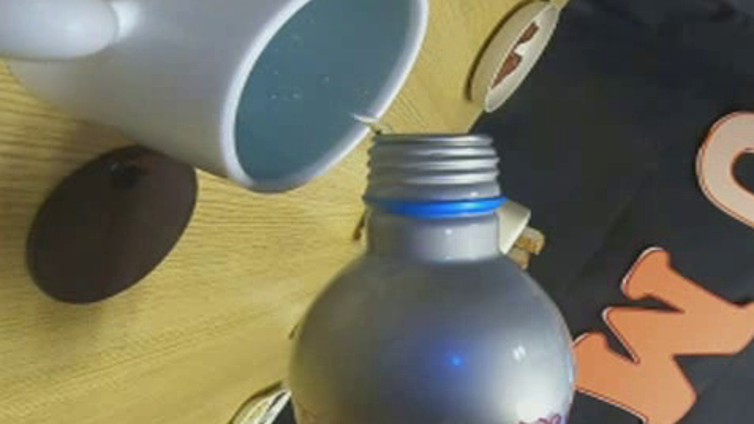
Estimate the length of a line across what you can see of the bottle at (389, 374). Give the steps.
True size ~ 6.1 cm
Endpoints: (290, 374), (573, 374)
Size in pixels = 573 - 290 = 283 px
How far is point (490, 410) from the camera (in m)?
0.09
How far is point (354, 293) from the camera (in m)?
0.10
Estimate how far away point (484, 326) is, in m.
0.10
